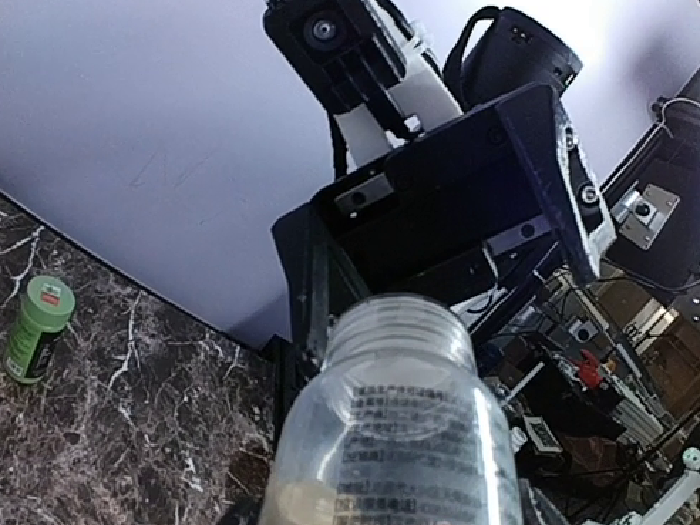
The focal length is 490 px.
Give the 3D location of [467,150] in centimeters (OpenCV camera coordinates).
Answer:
(4.4, -4.2, 17.6)

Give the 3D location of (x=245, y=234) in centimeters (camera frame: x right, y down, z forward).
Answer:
(-15.8, -4.3, 72.6)

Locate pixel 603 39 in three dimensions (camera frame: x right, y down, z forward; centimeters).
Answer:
(39.2, -35.0, 63.5)

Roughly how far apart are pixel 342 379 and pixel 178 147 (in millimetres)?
635

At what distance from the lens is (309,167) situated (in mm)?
691

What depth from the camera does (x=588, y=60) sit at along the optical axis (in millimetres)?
651

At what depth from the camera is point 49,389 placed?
0.427 meters

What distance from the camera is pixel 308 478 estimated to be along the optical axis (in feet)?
0.258

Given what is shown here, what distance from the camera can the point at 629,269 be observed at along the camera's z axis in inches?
29.79

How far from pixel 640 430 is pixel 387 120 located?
4392mm

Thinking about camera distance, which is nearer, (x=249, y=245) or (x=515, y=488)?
(x=515, y=488)

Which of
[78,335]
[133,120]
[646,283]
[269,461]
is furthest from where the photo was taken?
[646,283]

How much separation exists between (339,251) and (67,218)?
641 mm

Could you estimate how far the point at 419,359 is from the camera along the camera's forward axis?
0.098m

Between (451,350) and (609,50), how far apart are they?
29.40 inches

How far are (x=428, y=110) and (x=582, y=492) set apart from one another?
12.878ft

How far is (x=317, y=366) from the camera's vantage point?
139 millimetres

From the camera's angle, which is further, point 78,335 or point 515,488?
point 78,335

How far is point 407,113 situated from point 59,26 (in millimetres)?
614

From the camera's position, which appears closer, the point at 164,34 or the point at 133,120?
the point at 164,34

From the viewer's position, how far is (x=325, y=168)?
0.695m

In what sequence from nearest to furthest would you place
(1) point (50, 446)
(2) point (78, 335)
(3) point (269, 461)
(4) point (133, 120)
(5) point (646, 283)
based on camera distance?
1. (1) point (50, 446)
2. (2) point (78, 335)
3. (3) point (269, 461)
4. (4) point (133, 120)
5. (5) point (646, 283)

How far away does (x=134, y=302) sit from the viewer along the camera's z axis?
24.92 inches
